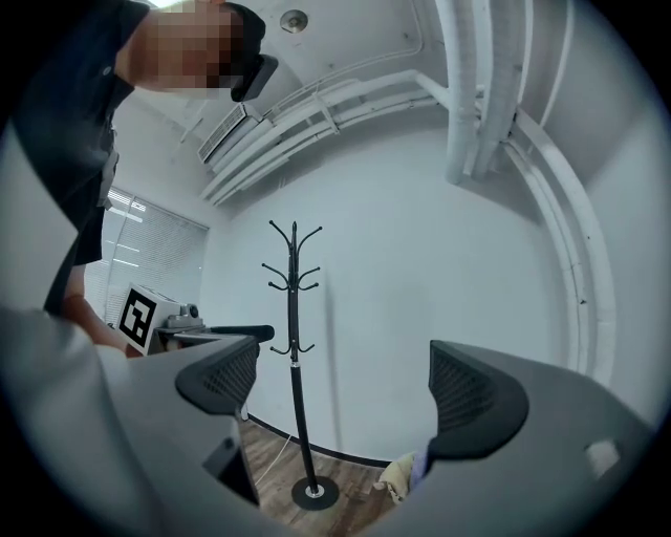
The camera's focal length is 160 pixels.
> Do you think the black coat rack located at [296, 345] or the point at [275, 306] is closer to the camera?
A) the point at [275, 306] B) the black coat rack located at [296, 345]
B) the black coat rack located at [296, 345]
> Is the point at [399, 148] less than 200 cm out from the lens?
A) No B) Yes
B) Yes
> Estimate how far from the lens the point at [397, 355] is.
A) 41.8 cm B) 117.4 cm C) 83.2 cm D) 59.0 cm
C) 83.2 cm
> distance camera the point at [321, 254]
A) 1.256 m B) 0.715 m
A) 1.256 m
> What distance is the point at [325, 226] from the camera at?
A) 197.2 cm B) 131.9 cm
B) 131.9 cm
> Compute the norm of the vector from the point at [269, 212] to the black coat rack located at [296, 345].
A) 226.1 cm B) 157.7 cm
B) 157.7 cm
